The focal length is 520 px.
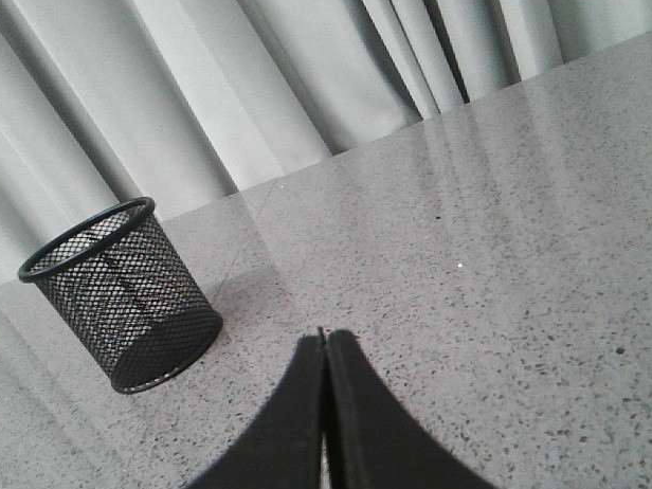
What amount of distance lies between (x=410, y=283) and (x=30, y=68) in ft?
1.886

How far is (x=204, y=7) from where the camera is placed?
54.9cm

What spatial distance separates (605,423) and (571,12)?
1.657 feet

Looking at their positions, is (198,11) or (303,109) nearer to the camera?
(198,11)

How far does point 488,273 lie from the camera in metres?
0.276

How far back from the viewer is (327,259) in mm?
374

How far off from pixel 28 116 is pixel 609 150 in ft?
2.047

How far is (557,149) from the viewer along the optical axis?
14.56 inches

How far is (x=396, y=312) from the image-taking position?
11.05 inches

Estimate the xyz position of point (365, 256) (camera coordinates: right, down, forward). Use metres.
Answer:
(0.027, 0.008, 0.353)

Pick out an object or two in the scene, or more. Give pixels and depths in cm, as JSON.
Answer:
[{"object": "bucket", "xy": [124, 295], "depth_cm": 30.1}]

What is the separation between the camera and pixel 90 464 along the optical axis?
281 mm

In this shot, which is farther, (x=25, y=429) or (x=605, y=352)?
(x=25, y=429)

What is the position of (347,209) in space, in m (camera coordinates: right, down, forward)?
(0.019, -0.030, 0.444)

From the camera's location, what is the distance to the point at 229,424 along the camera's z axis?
10.26 inches

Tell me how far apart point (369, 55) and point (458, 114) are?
0.128m

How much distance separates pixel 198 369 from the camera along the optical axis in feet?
1.042

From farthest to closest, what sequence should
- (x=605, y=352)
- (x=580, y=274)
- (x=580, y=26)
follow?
(x=580, y=26) > (x=580, y=274) > (x=605, y=352)
